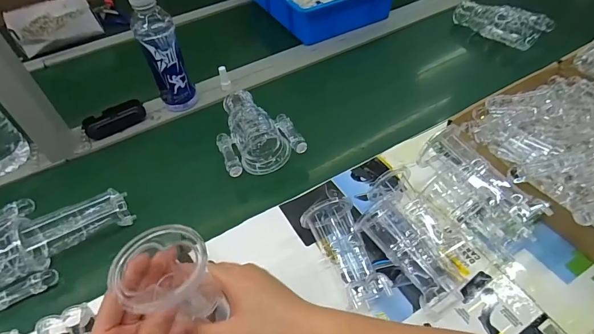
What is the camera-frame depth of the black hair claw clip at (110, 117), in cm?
68.9
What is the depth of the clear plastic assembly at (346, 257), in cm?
44.7
